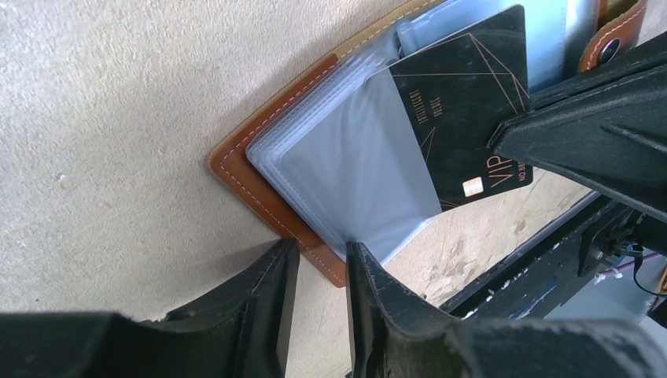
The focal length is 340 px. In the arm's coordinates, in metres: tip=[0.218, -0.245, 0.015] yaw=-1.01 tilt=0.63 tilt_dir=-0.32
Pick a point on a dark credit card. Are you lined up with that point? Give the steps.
Dark credit card: at (462, 79)
Spot straight below the gripper: (316, 243)
Offset right in the image ~ 0.045 m
Offset up in the image ~ 0.071 m
Image right, in the arm's axes = (cos(yaw), sin(yaw)) = (cos(-1.01), sin(-1.01)) = (0.532, -0.847)
Image up, in the arm's axes = (-sin(yaw), cos(yaw)) = (0.847, 0.532)
Move = offset right * image right + offset up * image up = 0.045 * (0.532, -0.847) + 0.071 * (0.847, 0.532) = (0.084, 0.000) m
Target = tip + move = (0.218, -0.245) + (0.084, 0.000) = (0.302, -0.245) m
Distance to move = sqrt(0.084**2 + 0.000**2) = 0.084 m
Lined up (within 0.02 m)? 0.084 >= 0.02, so no
